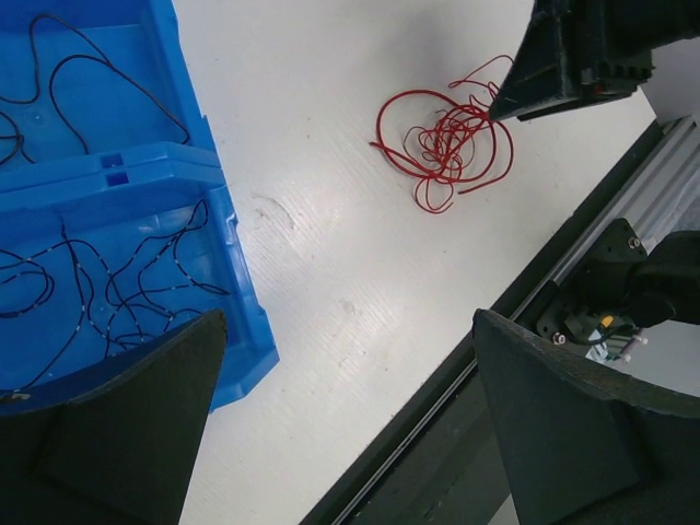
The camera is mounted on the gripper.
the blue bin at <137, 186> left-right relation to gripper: Left
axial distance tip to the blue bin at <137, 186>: 11.4 centimeters
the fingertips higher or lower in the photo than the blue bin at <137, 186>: Lower
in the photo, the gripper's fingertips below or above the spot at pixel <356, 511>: Above
